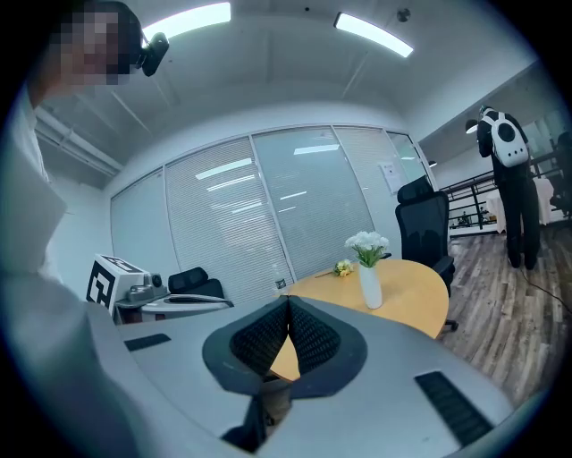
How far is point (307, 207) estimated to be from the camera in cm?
138.8

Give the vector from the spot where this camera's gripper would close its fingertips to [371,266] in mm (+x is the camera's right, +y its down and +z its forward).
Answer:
(316, 86, 336)

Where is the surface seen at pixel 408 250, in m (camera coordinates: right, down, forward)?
(1.049, 0.196, 0.929)

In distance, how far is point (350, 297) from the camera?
60.8 centimetres

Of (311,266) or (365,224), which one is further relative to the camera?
(365,224)

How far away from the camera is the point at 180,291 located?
93.2cm

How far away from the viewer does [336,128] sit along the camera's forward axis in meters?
1.603

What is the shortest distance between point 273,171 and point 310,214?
0.611m

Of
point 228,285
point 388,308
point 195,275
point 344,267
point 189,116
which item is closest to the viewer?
point 388,308

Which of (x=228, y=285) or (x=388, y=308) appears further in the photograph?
(x=228, y=285)

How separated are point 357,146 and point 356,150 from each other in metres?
0.096

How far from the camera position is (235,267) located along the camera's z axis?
1218mm

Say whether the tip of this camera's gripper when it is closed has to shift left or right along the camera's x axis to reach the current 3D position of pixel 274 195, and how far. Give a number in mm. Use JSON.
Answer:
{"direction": "left", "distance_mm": 123}

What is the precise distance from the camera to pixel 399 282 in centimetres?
53.6

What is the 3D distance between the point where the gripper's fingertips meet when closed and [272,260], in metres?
1.204

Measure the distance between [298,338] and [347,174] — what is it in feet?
5.780

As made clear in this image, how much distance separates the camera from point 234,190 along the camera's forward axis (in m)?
1.302

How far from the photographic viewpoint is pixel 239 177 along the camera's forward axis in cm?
132.3

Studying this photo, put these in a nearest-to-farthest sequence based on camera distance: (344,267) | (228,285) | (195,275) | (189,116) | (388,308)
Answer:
(388,308) → (344,267) → (195,275) → (228,285) → (189,116)

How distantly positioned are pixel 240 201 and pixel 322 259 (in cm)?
101.8

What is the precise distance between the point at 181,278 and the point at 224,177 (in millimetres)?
1084

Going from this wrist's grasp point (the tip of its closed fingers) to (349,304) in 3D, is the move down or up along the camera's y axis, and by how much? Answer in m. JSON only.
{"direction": "down", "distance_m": 0.304}

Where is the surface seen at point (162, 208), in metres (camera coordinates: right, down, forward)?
(-1.389, -0.216, 1.172)

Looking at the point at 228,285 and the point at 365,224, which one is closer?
the point at 228,285

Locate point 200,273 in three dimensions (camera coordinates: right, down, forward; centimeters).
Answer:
(-79.6, 41.3, 108.2)

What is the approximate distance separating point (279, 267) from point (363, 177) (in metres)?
1.505

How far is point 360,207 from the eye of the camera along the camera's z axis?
4.889 ft
